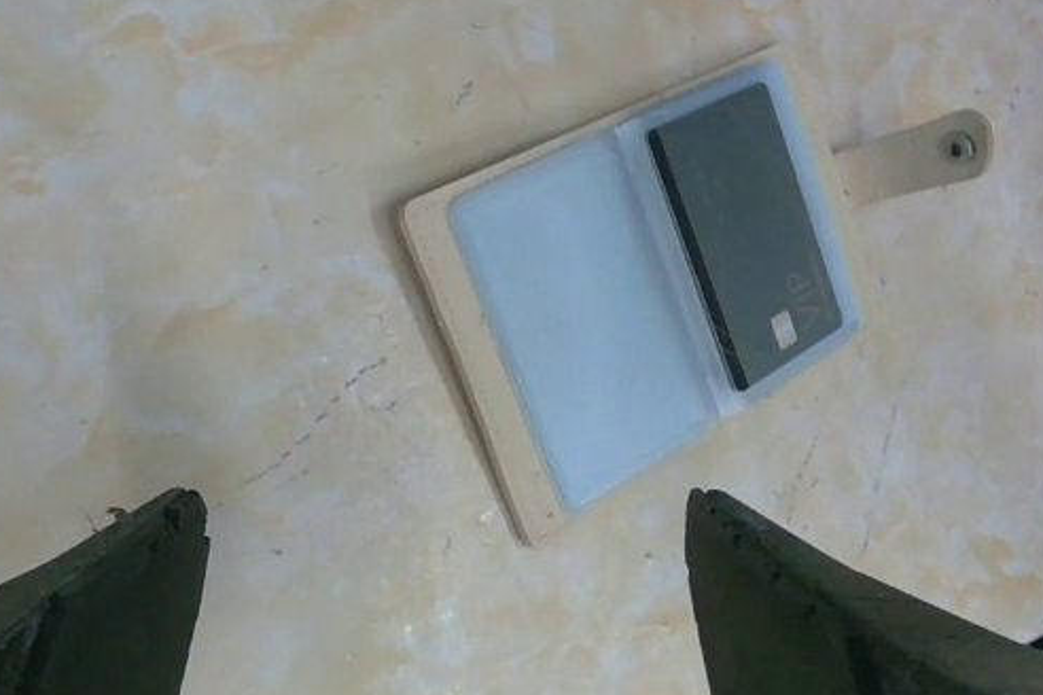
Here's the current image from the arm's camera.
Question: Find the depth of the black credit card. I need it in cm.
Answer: About 28.3 cm.

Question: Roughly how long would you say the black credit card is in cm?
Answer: About 8.5 cm.

